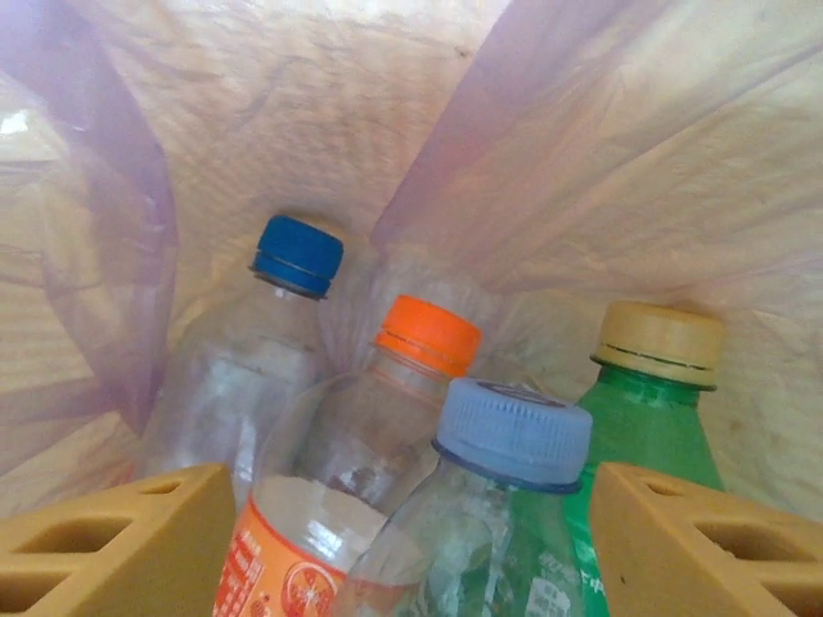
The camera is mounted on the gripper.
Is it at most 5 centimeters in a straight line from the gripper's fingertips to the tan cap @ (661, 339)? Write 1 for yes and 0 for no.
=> 0
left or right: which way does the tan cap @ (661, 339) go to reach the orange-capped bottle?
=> left
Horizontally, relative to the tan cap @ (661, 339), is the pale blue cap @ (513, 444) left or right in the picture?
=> left
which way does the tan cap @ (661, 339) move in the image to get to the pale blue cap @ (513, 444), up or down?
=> down
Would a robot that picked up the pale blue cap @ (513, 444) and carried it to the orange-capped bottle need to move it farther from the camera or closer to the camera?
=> farther
